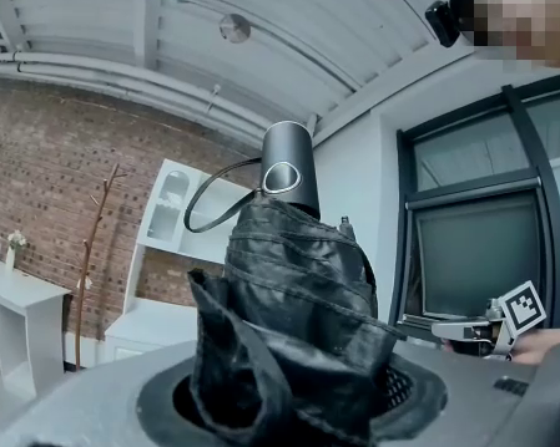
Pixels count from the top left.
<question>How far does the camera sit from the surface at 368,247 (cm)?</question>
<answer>Approx. 110.0 centimetres</answer>
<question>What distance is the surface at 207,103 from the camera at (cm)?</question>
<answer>Approx. 157.9 centimetres</answer>
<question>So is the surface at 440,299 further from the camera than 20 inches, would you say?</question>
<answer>Yes</answer>
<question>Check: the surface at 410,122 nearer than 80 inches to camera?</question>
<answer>Yes</answer>
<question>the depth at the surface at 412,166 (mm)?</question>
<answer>Approx. 1428 millimetres</answer>
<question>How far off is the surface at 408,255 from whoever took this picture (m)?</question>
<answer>Approx. 1.093 metres</answer>
